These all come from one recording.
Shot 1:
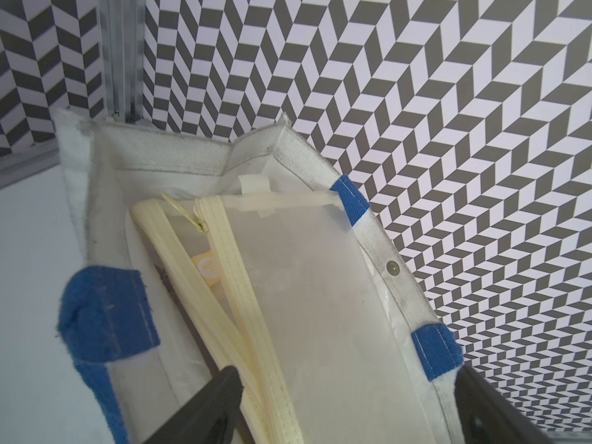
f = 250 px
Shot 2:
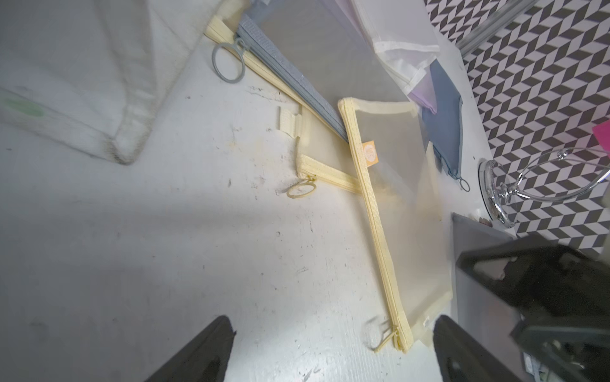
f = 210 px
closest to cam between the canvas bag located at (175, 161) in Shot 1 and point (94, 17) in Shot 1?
canvas bag located at (175, 161) in Shot 1
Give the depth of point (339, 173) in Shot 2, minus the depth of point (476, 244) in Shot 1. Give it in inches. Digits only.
-4.9
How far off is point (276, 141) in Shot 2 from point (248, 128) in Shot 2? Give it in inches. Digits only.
1.0
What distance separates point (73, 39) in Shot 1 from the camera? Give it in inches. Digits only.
13.8
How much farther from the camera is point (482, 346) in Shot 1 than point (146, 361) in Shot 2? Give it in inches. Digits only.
12.8
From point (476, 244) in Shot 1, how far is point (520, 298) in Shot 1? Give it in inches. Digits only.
4.9
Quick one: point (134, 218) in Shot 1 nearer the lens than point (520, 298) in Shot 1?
yep
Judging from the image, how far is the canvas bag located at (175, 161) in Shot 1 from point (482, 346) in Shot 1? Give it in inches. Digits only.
22.6
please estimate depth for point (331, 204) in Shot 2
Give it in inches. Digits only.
7.9
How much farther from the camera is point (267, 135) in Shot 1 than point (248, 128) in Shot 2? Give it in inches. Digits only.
1.7
